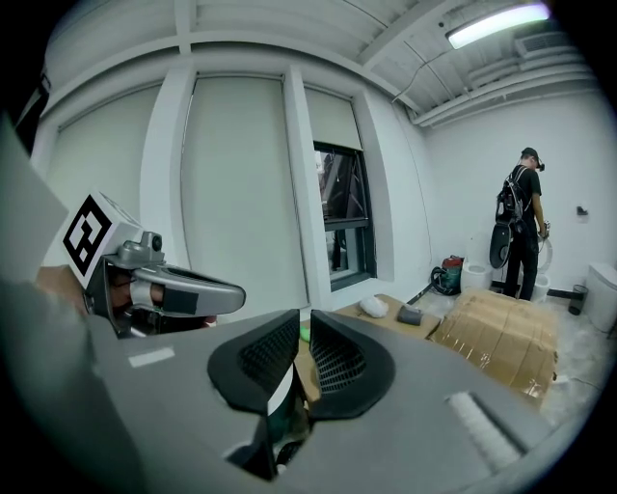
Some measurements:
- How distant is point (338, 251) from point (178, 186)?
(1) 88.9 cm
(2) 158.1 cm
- (2) 158.1 cm
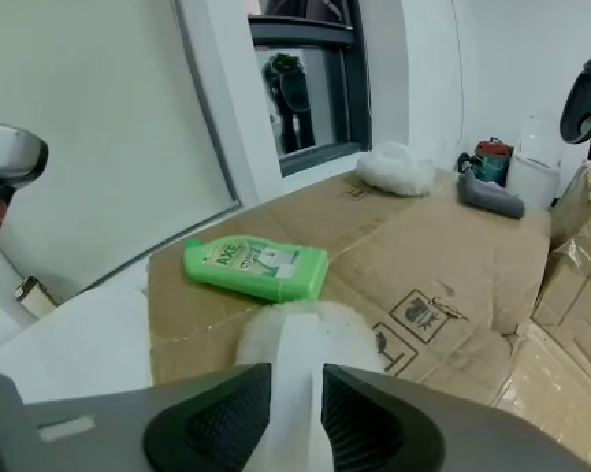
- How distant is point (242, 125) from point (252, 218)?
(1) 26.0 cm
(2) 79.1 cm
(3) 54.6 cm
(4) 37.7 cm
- (1) 26.0 cm
